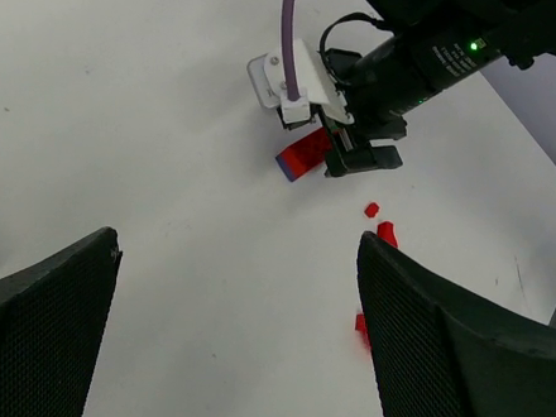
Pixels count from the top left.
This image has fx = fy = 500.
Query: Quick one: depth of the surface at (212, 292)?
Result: Maybe 437 mm.
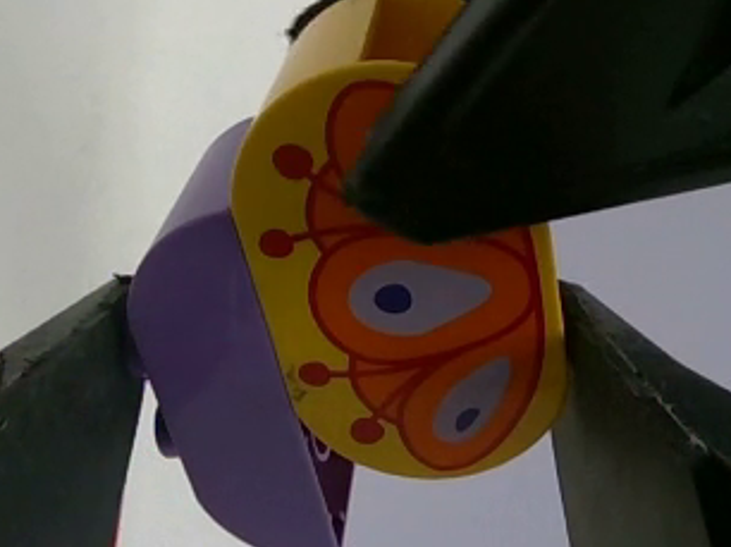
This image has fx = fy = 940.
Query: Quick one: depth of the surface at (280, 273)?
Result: Maybe 119 mm.
